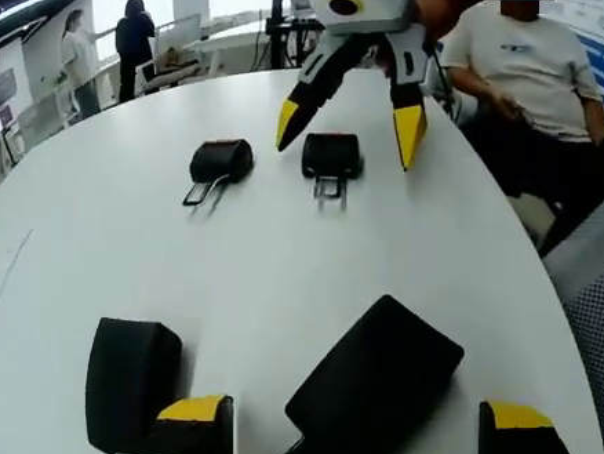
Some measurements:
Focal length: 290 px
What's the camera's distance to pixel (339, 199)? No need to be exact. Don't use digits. nine inches
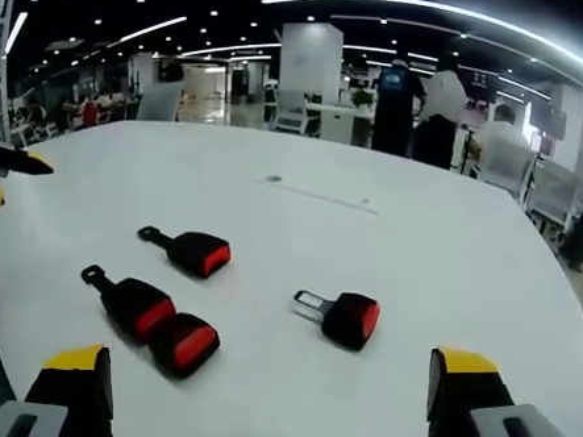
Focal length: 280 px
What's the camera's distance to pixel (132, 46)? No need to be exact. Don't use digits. two hundred inches
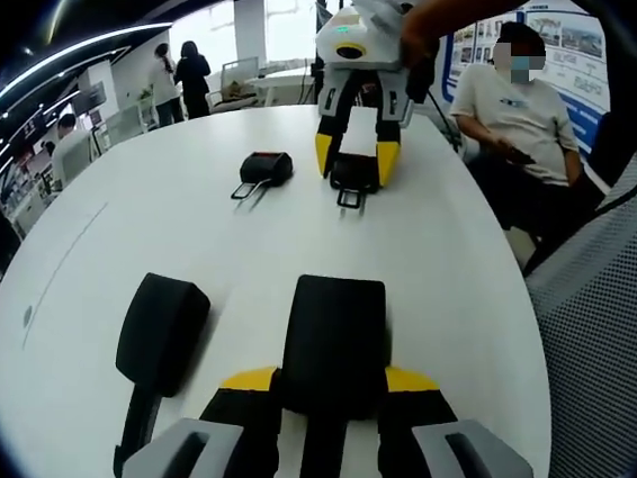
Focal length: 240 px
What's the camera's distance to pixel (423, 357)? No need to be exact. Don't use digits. five inches
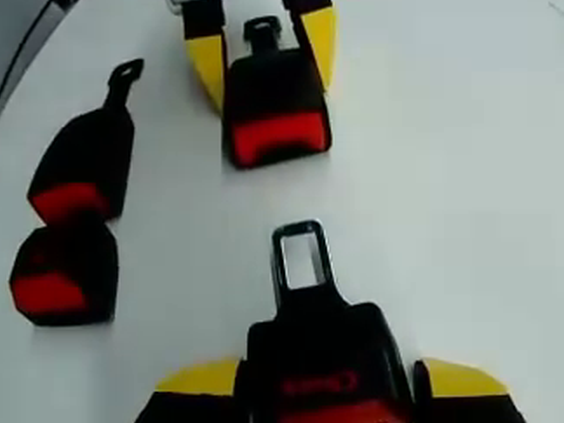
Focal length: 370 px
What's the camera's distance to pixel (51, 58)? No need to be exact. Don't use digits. thirteen inches
